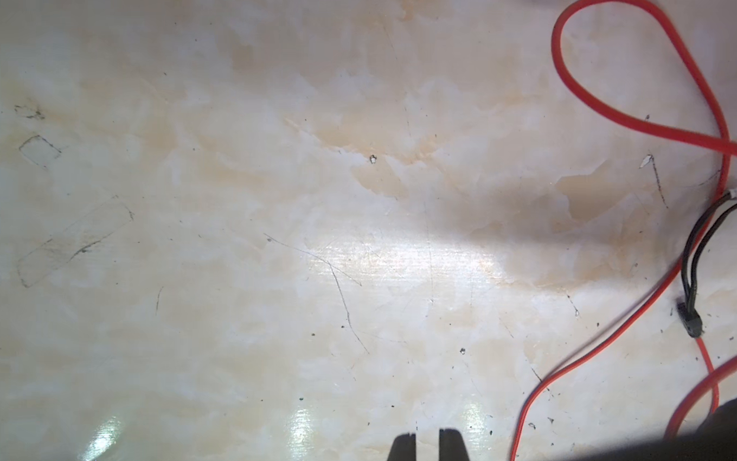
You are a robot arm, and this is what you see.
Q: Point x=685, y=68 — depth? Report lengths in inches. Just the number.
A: 6.2
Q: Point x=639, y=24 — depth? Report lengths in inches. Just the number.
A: 6.0
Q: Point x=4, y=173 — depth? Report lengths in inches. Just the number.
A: 7.4
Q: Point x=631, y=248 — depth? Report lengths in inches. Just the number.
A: 7.6
